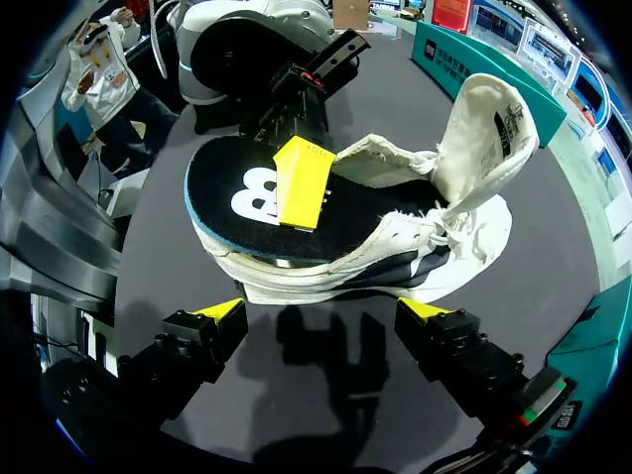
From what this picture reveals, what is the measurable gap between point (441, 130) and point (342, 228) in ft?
0.973

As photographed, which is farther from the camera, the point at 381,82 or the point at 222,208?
the point at 381,82

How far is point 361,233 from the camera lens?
11.6 cm

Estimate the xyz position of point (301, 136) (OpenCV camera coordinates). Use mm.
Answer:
(-7, -47, 91)

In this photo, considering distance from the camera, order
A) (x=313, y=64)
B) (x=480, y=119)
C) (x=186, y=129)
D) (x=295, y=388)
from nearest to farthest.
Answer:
(x=480, y=119), (x=313, y=64), (x=295, y=388), (x=186, y=129)

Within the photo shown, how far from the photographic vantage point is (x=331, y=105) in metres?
0.303

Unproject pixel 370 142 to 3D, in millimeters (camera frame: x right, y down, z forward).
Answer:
(30, -52, 105)

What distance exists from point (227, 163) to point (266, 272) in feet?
0.212

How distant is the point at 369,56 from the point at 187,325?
0.671 metres

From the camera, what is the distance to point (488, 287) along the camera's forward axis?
17.2 cm

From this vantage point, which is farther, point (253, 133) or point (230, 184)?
point (253, 133)

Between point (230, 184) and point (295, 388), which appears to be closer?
point (230, 184)

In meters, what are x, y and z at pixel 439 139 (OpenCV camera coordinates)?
(0.190, -0.149, 0.260)

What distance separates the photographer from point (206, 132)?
1.004ft

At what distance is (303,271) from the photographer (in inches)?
4.59

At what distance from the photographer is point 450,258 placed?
0.138m

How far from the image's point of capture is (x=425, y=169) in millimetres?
119

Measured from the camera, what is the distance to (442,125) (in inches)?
10.74

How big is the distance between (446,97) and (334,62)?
39.4 centimetres

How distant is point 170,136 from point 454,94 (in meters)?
0.607

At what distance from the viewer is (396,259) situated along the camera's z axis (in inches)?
4.52

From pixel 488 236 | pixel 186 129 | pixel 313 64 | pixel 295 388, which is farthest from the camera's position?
pixel 186 129

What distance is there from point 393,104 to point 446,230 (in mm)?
307
